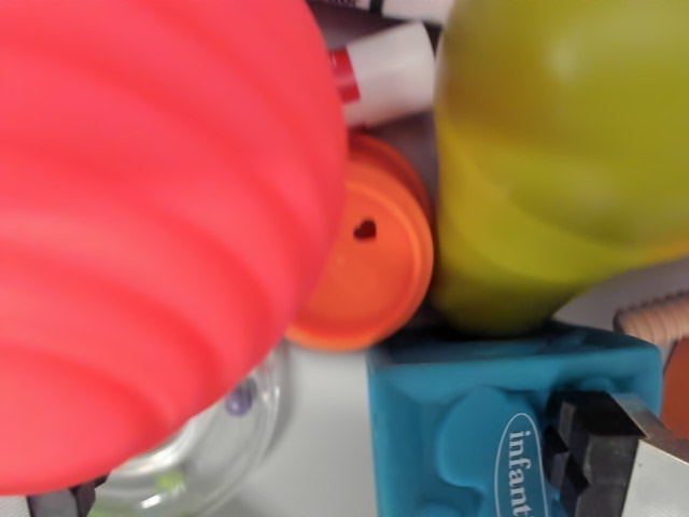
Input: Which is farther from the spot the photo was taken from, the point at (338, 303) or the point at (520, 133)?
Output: The point at (338, 303).
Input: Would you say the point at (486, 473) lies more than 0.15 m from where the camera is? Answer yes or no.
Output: No.
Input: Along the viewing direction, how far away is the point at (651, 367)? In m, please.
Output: 0.115 m.
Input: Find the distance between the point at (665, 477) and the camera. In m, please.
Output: 0.090 m.
